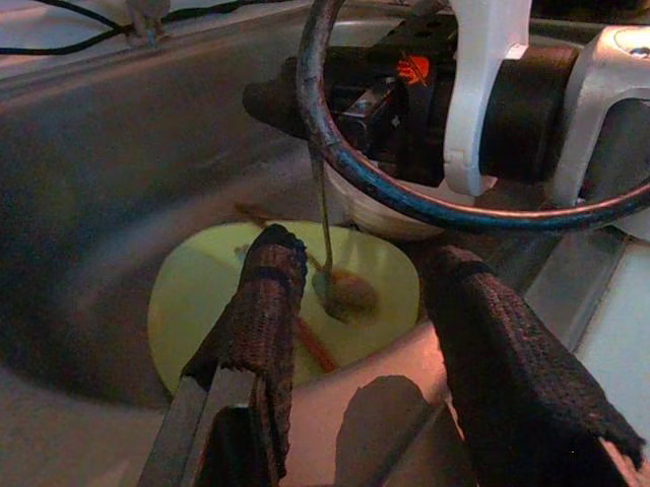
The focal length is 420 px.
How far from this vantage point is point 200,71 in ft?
1.341

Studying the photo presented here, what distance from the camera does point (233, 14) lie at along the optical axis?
0.450m

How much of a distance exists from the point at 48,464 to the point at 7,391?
3.2cm

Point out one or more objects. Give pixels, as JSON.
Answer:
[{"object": "pale yellow-green plate", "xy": [197, 289]}]

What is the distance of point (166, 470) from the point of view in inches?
2.12

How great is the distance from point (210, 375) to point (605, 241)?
15.2cm

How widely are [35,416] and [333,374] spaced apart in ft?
0.270

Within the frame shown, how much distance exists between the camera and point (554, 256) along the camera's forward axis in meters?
0.145

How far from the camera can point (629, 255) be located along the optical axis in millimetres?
148

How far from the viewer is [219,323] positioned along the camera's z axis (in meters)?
0.071

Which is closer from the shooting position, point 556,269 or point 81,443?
point 81,443

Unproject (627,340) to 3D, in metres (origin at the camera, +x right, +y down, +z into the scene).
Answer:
(0.093, 0.028, 0.125)

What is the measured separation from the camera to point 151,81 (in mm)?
377

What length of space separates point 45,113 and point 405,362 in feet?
1.154

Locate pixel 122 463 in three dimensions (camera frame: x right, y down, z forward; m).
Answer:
(-0.051, 0.053, 0.101)

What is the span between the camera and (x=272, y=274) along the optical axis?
83mm

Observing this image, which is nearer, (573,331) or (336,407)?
(336,407)

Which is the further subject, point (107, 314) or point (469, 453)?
point (107, 314)
